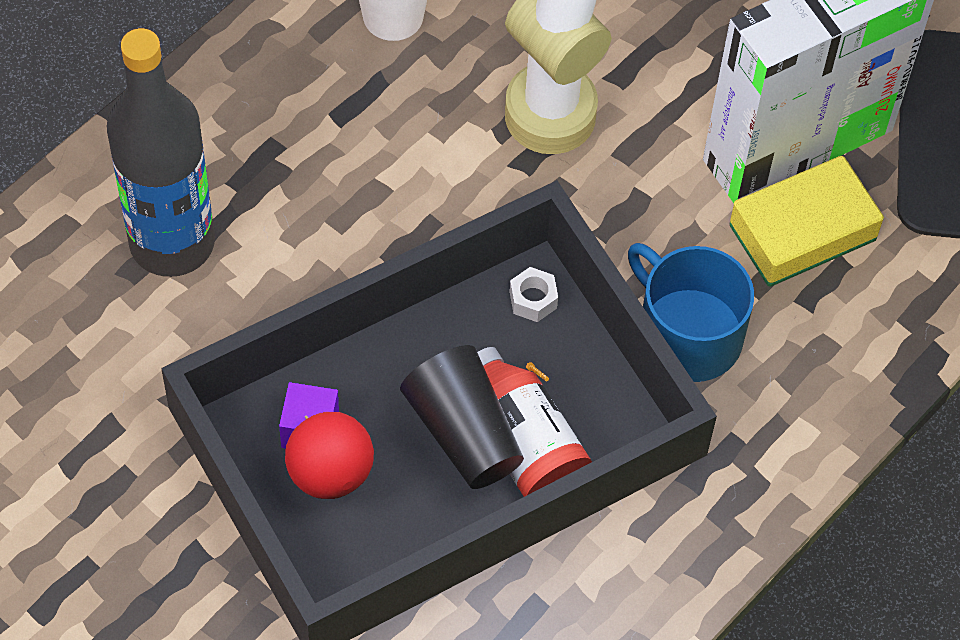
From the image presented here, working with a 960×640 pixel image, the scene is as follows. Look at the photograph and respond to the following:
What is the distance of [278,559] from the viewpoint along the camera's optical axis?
198.9 cm

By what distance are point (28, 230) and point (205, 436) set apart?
303 mm

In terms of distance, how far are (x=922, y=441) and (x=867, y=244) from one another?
76.6cm

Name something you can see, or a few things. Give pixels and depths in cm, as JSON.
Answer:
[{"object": "nut", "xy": [537, 282], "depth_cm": 218.6}, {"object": "bottle", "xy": [159, 165], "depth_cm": 203.5}]

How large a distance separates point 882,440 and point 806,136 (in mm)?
277

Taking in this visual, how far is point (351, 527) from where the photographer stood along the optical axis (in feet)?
6.832

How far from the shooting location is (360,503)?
2.093 m

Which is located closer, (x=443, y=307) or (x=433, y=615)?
(x=433, y=615)

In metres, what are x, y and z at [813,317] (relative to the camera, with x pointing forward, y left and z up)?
(2.193, -0.292, 0.002)

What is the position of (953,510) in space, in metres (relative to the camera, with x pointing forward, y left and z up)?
(2.902, -0.549, -0.221)

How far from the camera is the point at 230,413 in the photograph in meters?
2.130

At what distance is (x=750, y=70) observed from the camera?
208.3 cm

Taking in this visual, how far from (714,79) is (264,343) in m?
0.511

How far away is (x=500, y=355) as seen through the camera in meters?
2.163

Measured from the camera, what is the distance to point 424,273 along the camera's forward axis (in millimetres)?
2146

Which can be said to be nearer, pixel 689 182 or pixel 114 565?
pixel 114 565

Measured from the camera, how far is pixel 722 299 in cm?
219.1

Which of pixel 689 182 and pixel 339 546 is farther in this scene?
pixel 689 182
